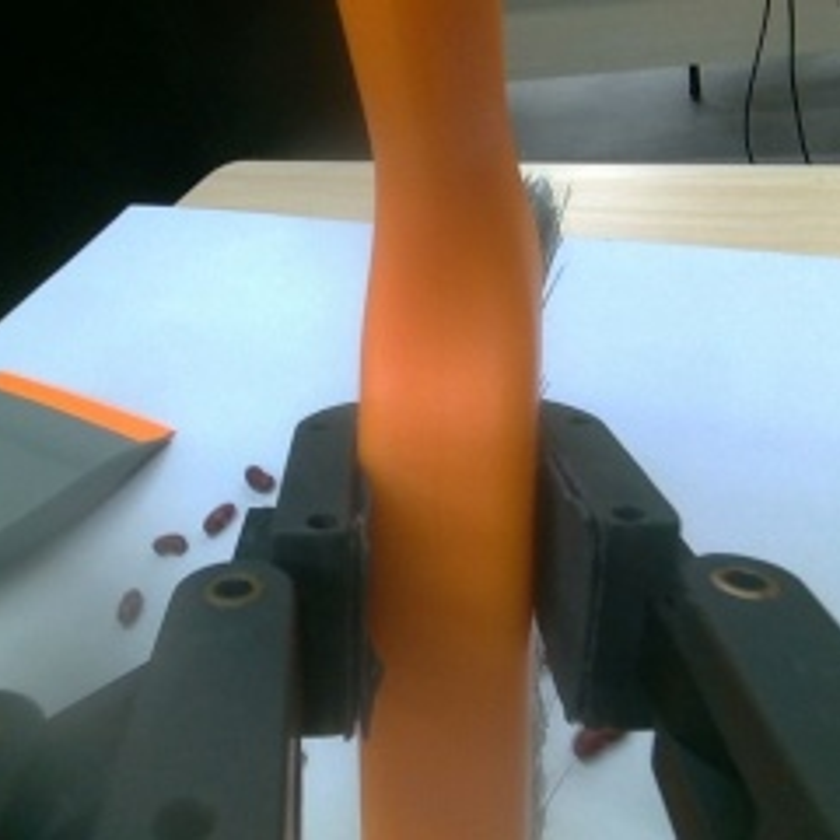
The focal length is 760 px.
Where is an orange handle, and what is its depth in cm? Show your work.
Position in the image: (449, 386)
Edge pixels: (362, 421), (537, 417)
Size in pixels = √((537 - 362)² + (421 - 417)²) = 175 px
Actual size ≈ 2.0 cm
Distance from the camera = focal length × actual size / size in pixels = 760 × 2.0 / 175 = 8.7 cm
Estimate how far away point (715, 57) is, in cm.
128.8
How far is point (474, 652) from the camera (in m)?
0.088
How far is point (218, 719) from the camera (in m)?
0.053
